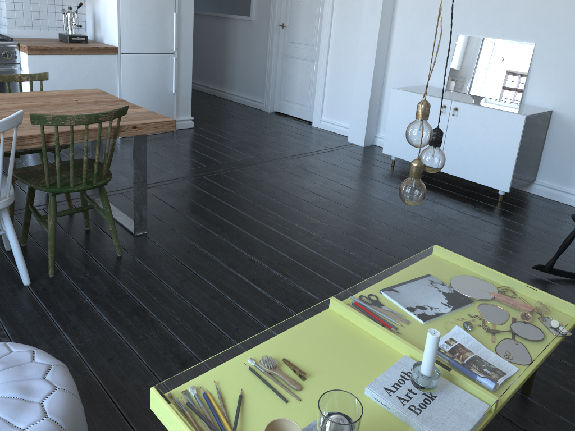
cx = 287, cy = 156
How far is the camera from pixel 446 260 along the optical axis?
854 centimetres

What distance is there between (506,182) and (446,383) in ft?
22.9

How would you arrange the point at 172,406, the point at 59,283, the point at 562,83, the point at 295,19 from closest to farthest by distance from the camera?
the point at 59,283 → the point at 562,83 → the point at 295,19 → the point at 172,406

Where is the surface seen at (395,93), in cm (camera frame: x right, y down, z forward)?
(97, -57, 446)

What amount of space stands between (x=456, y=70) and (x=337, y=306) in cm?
559

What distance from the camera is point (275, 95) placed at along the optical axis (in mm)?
6527

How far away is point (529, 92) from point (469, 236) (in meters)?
1.60

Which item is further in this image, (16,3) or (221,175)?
(16,3)

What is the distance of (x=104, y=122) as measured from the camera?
2548 millimetres

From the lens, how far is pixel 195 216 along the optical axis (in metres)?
3.24

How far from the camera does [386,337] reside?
921 centimetres

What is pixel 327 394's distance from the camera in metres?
1.10

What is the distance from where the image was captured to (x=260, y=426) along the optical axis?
29.9 feet

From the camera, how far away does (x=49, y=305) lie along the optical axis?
7.25ft

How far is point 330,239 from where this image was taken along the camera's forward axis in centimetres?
308

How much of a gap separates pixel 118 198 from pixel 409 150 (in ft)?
8.21

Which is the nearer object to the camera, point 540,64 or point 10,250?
point 10,250

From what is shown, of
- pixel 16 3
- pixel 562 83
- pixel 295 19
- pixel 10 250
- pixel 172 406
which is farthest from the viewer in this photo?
pixel 172 406

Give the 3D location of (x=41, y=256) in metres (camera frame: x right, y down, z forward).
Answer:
(-1.29, 0.53, 2.60)

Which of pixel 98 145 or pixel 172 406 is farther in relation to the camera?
pixel 172 406

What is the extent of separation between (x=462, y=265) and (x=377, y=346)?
223cm

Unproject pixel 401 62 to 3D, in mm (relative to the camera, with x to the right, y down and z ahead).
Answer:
(1152, -959, 5011)

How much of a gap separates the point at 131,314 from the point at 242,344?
6.76 meters
